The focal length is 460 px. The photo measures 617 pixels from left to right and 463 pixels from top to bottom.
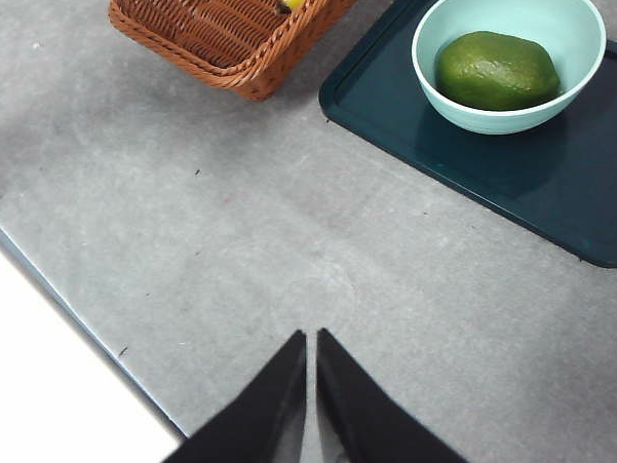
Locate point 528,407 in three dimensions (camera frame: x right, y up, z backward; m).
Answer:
(0.129, -0.104, -0.274)

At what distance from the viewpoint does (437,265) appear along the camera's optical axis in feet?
1.053

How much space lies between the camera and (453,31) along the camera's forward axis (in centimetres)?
34.7

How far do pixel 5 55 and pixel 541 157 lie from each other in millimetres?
583

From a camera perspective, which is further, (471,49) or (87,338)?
(87,338)

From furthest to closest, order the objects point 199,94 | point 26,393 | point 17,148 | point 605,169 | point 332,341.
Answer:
point 17,148 > point 199,94 > point 26,393 > point 605,169 > point 332,341

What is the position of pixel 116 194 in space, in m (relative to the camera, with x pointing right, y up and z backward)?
(-0.172, 0.033, -0.417)

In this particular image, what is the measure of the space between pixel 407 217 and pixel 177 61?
0.735 feet

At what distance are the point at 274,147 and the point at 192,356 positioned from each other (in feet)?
0.597

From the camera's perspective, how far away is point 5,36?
1.838 ft

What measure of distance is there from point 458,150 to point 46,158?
385mm

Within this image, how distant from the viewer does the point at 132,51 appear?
0.490 metres

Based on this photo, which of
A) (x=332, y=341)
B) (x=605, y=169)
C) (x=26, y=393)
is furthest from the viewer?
(x=26, y=393)

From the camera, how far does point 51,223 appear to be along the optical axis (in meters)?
0.422

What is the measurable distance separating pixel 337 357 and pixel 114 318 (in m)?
0.309

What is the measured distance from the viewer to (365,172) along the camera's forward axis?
1.195 feet

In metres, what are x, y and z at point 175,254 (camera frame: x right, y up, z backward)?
(-0.108, -0.018, -0.376)

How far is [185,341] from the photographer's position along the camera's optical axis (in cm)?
34.3

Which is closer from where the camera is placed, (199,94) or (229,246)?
(229,246)

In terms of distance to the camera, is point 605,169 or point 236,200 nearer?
point 605,169

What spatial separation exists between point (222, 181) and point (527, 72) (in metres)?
0.242

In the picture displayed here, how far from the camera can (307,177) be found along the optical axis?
375mm

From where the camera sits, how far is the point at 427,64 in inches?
13.24
